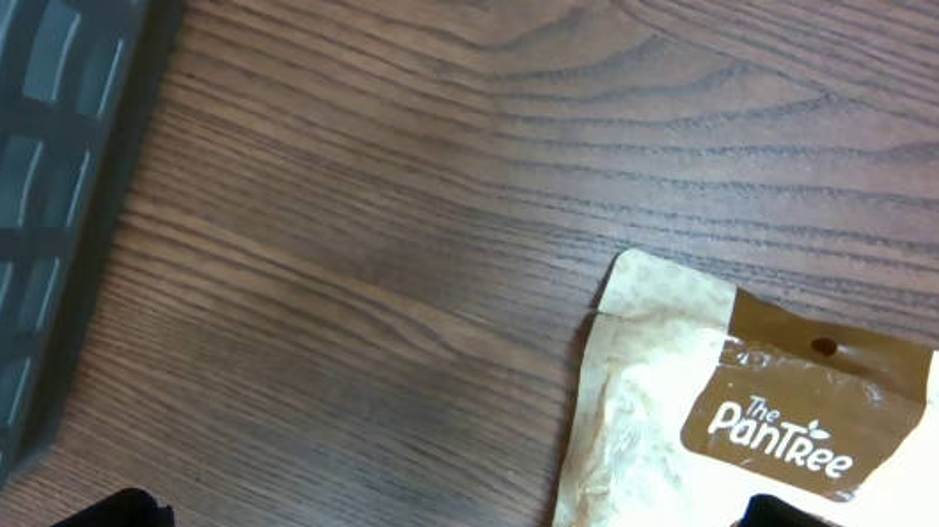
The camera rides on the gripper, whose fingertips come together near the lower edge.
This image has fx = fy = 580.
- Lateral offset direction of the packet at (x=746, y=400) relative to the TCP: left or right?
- Right
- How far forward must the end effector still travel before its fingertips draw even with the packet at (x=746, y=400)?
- About 0.097 m
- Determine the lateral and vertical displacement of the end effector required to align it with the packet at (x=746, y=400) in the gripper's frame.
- Right by 0.108 m; down by 0.040 m
